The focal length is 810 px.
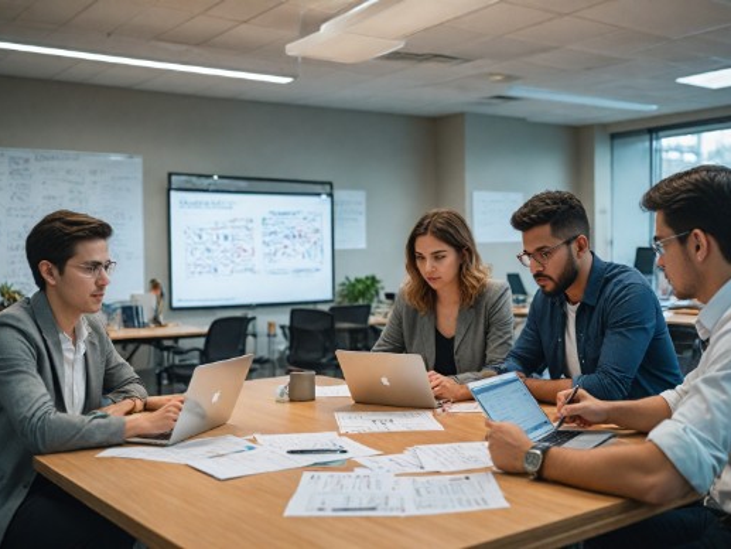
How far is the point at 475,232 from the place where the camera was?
9075 mm

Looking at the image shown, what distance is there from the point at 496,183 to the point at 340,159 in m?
1.88

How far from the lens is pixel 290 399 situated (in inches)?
111

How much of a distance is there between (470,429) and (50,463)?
110 centimetres

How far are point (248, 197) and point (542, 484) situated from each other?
21.6 feet

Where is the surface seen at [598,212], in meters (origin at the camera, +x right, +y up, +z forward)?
(2.85, 0.75, 9.80)

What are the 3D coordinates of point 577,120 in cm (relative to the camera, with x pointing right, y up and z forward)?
(254, 183, 961)

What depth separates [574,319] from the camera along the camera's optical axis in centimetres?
273

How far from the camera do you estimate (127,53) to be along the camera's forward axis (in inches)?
232

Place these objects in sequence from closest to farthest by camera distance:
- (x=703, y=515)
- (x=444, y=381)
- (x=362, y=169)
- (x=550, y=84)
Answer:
(x=703, y=515), (x=444, y=381), (x=550, y=84), (x=362, y=169)

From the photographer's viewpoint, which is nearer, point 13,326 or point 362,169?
point 13,326

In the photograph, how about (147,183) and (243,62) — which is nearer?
(243,62)

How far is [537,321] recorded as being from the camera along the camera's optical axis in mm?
2902

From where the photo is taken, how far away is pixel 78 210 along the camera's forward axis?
706 centimetres

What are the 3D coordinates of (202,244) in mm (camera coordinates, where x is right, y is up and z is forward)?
(-1544, 289, 7782)

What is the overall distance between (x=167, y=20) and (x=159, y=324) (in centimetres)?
255

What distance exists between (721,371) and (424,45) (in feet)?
15.3

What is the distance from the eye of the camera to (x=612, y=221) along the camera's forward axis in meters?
9.96

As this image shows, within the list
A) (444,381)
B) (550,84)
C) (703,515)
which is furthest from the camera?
(550,84)

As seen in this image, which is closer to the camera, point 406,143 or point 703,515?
point 703,515

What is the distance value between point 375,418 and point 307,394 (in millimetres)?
419

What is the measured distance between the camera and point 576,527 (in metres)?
1.54

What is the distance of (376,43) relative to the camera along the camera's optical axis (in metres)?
4.92
